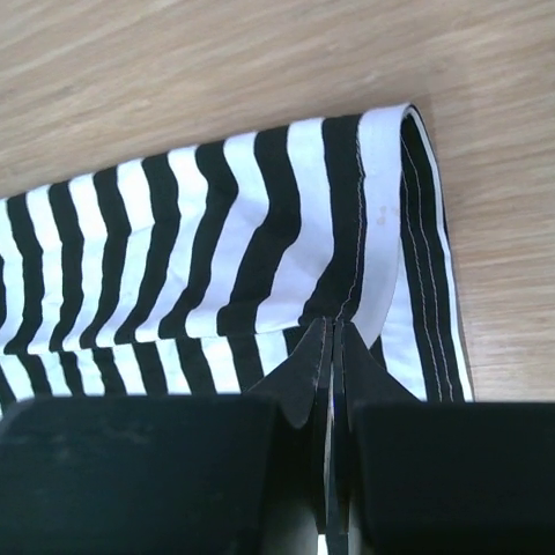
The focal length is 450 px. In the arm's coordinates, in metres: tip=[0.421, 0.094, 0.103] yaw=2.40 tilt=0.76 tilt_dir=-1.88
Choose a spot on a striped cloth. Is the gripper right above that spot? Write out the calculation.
Striped cloth: at (171, 272)
Going straight down, the gripper lands at: (381, 295)
Offset right in the image ≈ -0.133 m
Offset up in the image ≈ -0.003 m
Image right, in the arm's axes = (cos(yaw), sin(yaw)) = (cos(2.40), sin(2.40)) = (-0.737, 0.675)
Image up, in the arm's axes = (-sin(yaw), cos(yaw)) = (-0.675, -0.737)
Move = offset right × image right + offset up × image up = -0.133 × (-0.737, 0.675) + (-0.003) × (-0.675, -0.737) = (0.100, -0.088) m
Goal = tip + move = (0.421, 0.094) + (0.100, -0.088) = (0.521, 0.006) m
Length of the move = √(0.100² + (-0.088)²) = 0.133 m
Lined up (within 0.02 m)? 0.133 ≥ 0.02, so no
